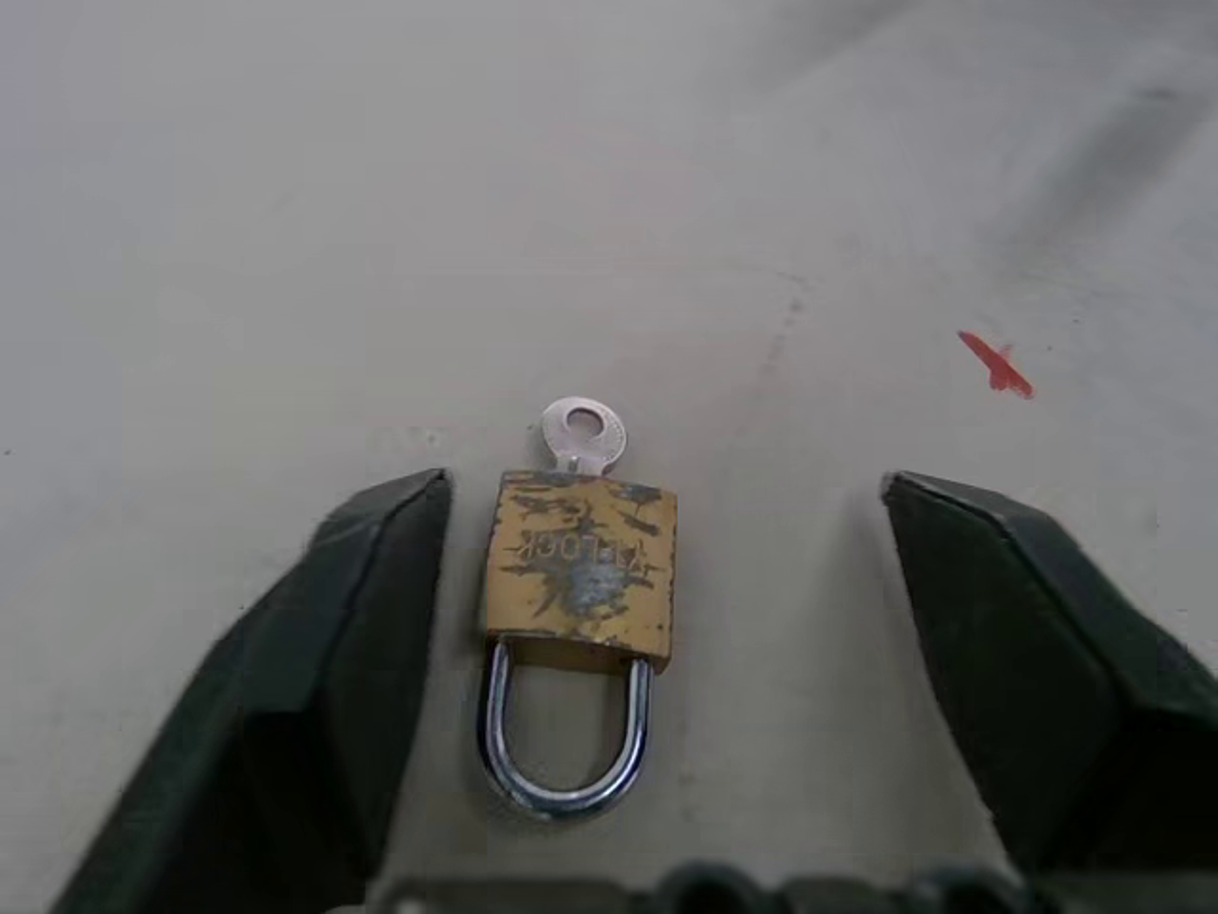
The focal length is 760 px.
Prompt: Give your best guess for how wide the brass padlock is. Answer in meters. A rough figure will do. Return JSON.
Response: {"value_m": 0.02}

